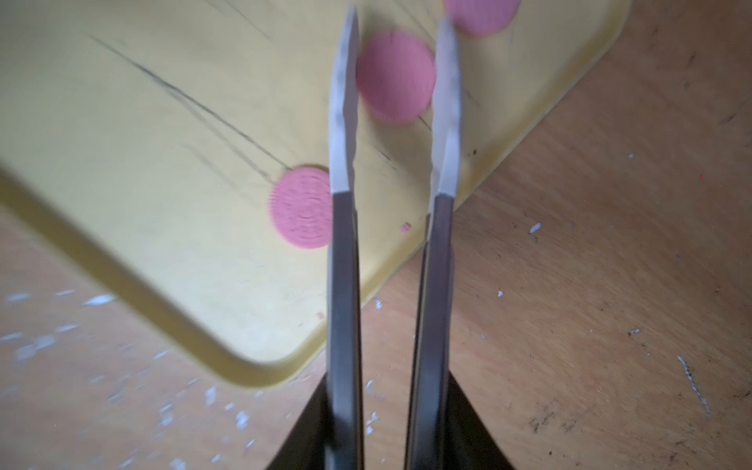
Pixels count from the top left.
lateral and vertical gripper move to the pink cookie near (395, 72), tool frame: right: 1 cm, up: 10 cm
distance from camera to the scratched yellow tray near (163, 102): 13 cm
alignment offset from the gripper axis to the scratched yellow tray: left: 11 cm, up: 8 cm
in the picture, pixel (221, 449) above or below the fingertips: below
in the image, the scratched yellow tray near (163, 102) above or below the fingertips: above
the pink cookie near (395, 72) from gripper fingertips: 14 cm
